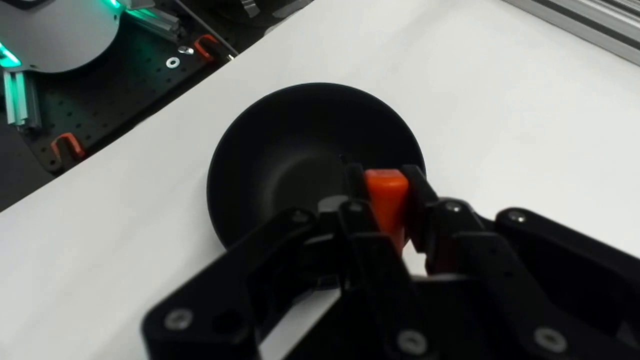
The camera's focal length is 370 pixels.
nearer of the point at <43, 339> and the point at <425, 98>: the point at <43, 339>
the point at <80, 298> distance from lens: 13.0 inches
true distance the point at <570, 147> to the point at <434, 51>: 7.1 inches
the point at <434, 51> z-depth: 17.2 inches
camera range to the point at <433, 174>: 14.5 inches
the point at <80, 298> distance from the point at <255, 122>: 8.8 inches
